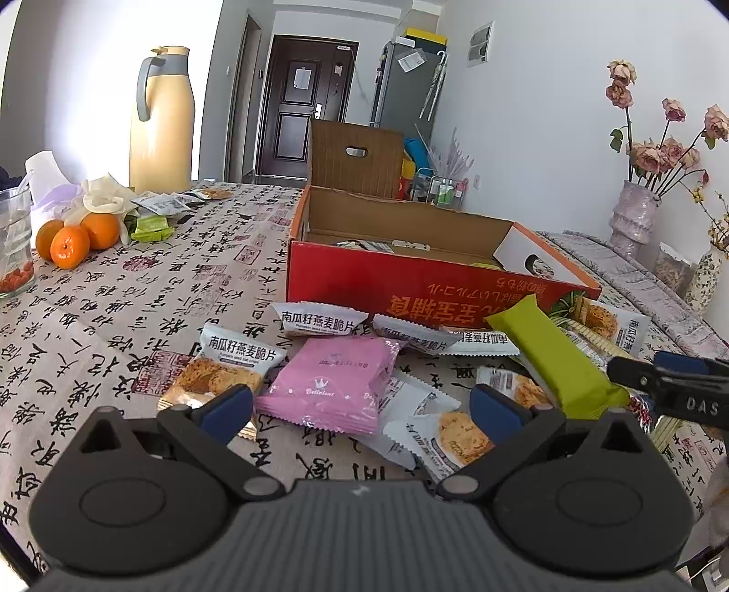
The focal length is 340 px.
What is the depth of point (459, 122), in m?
2.27
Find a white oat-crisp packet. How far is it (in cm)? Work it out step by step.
Pixel: (305, 319)
Edges: (281, 319), (366, 318)
Size in the image = √((366 − 281)² + (319 − 318)²) = 85 px
True size ≈ 5.9 cm
Depth = focal length × true size ÷ size in the image = 340 × 5.9 ÷ 85 = 23.6 cm
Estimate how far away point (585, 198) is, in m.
1.05
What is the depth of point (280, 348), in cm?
23.2
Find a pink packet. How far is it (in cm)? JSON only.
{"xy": [332, 385], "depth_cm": 18.9}
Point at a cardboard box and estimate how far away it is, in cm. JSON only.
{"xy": [433, 286], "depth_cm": 28.4}
